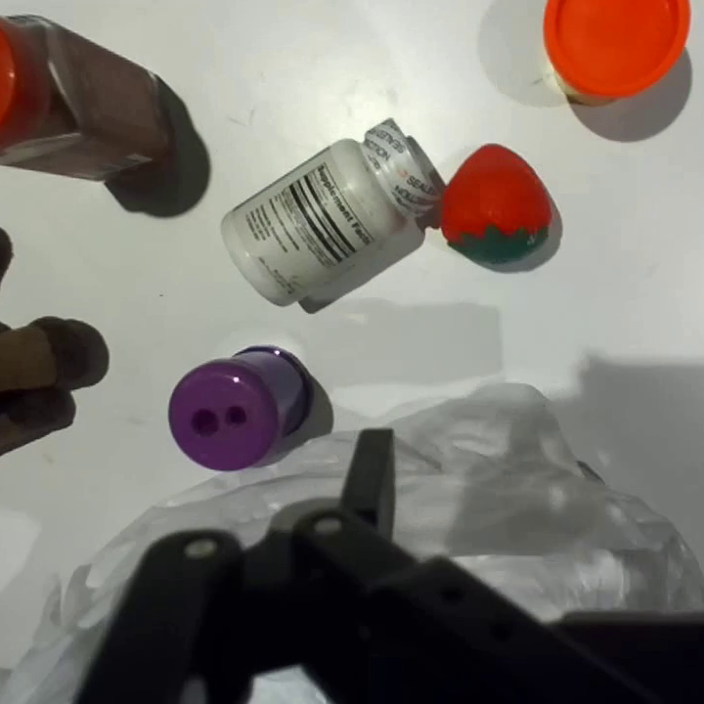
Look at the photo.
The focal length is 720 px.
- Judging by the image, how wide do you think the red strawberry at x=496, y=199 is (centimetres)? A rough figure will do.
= 4
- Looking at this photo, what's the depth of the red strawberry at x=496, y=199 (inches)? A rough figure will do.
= 11
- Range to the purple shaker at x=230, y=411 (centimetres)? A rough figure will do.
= 28
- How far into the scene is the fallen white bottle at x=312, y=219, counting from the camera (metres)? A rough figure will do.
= 0.28
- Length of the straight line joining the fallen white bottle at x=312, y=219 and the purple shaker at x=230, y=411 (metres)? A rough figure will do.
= 0.08
